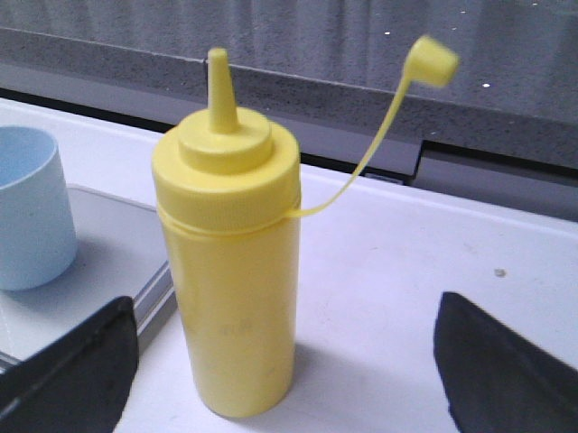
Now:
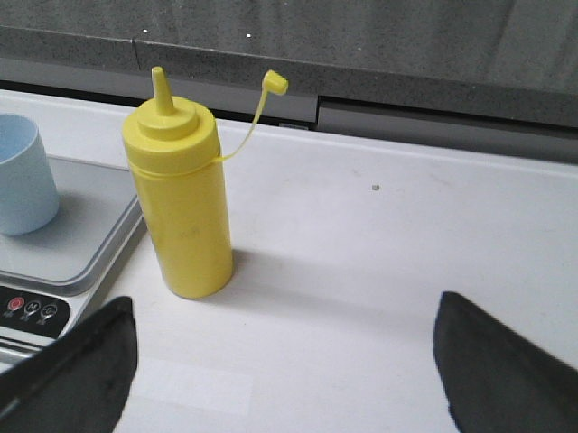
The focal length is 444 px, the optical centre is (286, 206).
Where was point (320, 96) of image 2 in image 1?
[425, 143]
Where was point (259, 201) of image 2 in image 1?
[337, 272]
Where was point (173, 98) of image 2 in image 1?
[239, 110]
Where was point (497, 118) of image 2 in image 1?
out of view
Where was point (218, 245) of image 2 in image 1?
[278, 346]
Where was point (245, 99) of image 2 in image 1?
[327, 140]
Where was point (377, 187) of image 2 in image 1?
[503, 272]
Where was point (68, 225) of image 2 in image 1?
[81, 279]
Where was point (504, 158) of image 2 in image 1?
out of view
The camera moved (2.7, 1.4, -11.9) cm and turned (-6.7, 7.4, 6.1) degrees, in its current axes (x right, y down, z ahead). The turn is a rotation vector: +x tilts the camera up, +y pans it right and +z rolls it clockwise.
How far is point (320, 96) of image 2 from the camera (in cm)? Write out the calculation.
Match in image 1: (425, 143)
Lens distortion: small
Corrected for the turn = (425, 143) rotated by (6.7, -7.4, -6.1) degrees = (357, 80)
Parallax in x = 357 - 320 = 37 px
Pixels from centre = 357 - 286 = 71 px
Depth = (focal length · move right - pixels from centre · move ahead) / parallax = (444 · 2.7 - 71 · (-11.9)) / 37 = (1198.8 - (-844.9)) / 37 = 2043.7 / 37 = 55.2 cm
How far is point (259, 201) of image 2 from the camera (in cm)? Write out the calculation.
Match in image 1: (337, 272)
Lens distortion: small
Corrected for the turn = (337, 272) rotated by (6.7, -7.4, -6.1) degrees = (283, 217)
Parallax in x = 283 - 259 = 24 px
Pixels from centre = 283 - 286 = -3 px
Depth = (focal length · move right - pixels from centre · move ahead) / parallax = (444 · 2.7 - (-3) · (-11.9)) / 24 = (1198.8 - 35.7) / 24 = 1163.1 / 24 = 48.5 cm
